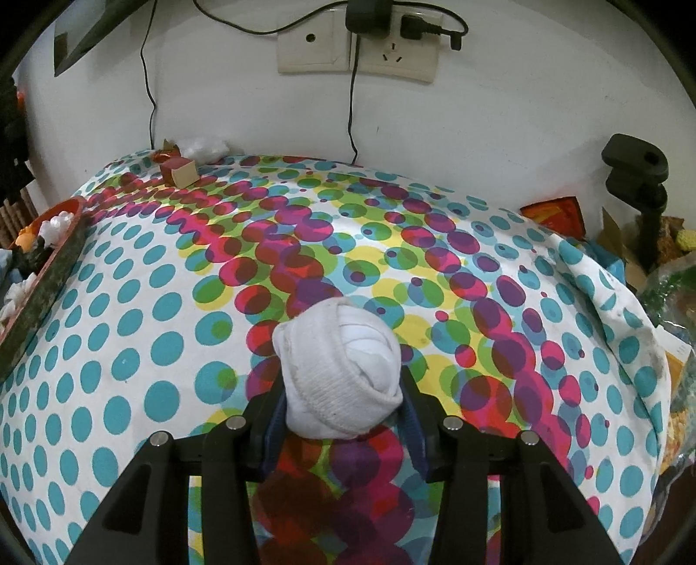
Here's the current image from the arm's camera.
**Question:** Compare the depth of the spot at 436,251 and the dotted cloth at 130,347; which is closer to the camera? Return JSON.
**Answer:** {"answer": "dotted cloth at 130,347"}

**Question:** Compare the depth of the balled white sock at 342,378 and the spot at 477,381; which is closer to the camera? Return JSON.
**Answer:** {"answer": "balled white sock at 342,378"}

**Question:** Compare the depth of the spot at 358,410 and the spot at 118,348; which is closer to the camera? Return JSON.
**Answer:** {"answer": "spot at 358,410"}

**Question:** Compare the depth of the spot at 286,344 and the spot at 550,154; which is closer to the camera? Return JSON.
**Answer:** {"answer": "spot at 286,344"}

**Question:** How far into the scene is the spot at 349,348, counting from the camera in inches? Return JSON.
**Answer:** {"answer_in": 3.8}

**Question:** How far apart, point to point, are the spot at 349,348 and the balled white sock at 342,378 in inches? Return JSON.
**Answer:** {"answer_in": 0.5}

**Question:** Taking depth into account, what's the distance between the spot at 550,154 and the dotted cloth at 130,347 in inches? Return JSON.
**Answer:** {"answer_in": 17.8}

